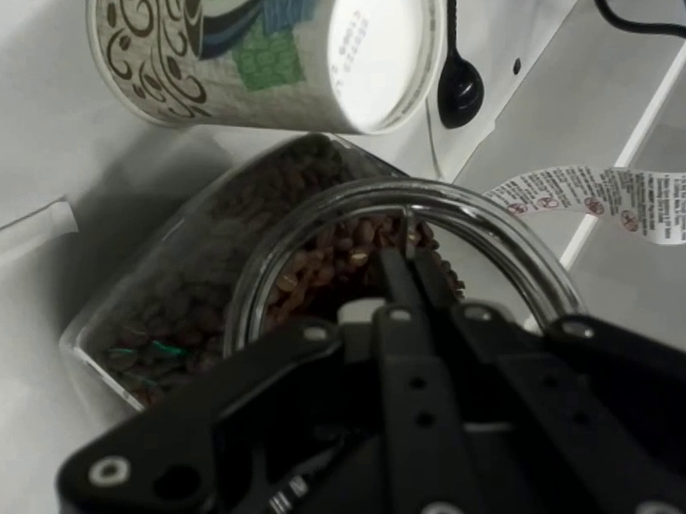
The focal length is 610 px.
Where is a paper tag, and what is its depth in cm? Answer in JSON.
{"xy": [678, 208], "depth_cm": 28.0}
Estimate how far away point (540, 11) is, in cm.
50.4
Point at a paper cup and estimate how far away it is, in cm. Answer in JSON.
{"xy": [267, 27], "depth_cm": 19.0}
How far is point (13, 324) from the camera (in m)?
0.251
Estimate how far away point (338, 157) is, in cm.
24.2
